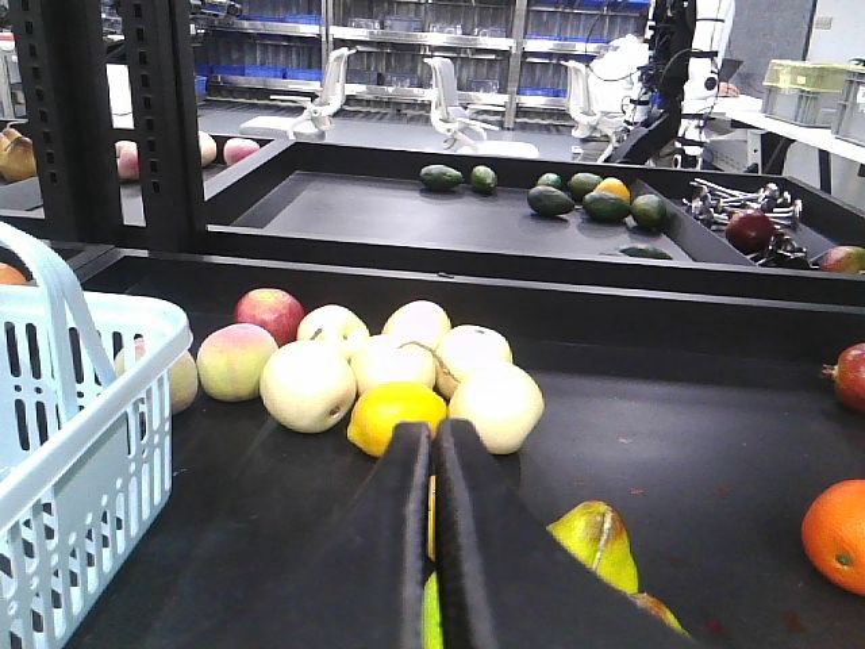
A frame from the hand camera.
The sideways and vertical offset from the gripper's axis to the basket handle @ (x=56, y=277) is 18 centimetres left and 4 centimetres down.
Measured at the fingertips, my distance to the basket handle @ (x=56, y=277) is 29 centimetres.
